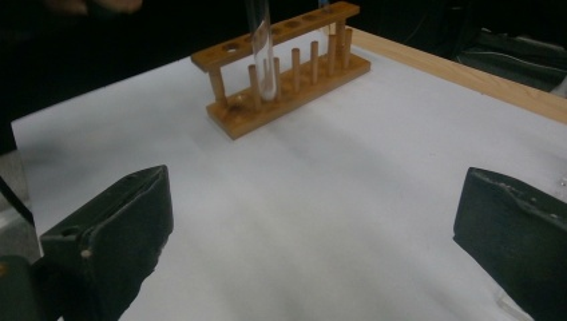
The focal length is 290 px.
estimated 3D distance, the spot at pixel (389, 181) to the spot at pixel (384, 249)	8 cm.
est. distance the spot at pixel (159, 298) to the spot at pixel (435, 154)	29 cm.
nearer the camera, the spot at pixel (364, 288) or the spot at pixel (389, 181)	The spot at pixel (364, 288).
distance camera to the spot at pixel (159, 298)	22 cm.
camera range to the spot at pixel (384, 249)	24 cm.
